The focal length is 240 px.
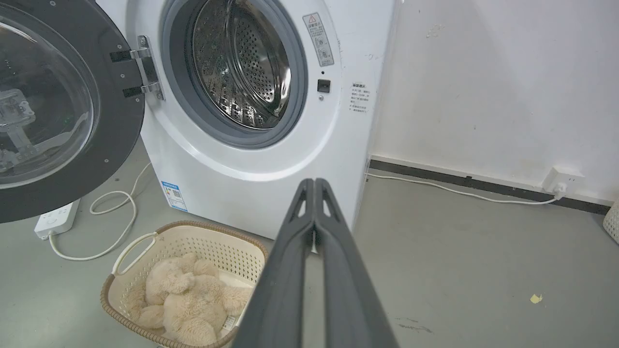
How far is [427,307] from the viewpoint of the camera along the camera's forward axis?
0.569 metres

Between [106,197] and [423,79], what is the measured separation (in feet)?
3.994

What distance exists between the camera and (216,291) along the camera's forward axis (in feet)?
1.622

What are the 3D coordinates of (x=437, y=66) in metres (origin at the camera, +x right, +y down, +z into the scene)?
(0.421, -0.344, 0.765)

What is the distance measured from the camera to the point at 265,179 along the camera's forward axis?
565 millimetres

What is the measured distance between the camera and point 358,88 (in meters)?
0.380

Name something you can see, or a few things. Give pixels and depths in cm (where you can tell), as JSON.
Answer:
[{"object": "power strip", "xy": [55, 217], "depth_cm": 73.3}, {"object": "cable", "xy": [100, 210]}]

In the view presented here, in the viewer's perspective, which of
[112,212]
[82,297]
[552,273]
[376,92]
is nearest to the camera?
[376,92]

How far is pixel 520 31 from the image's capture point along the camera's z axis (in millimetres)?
649

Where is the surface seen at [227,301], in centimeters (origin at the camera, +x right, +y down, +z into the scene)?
(-17.3, 27.4, 49.7)

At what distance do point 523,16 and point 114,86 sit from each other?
1.046m

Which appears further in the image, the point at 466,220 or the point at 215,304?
the point at 466,220

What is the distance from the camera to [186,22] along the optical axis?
482mm

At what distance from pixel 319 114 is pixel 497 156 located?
30.59 inches

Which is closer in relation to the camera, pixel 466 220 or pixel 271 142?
pixel 271 142

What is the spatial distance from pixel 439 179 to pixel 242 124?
0.801m

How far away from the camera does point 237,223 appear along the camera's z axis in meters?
0.701

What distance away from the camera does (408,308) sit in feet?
1.866
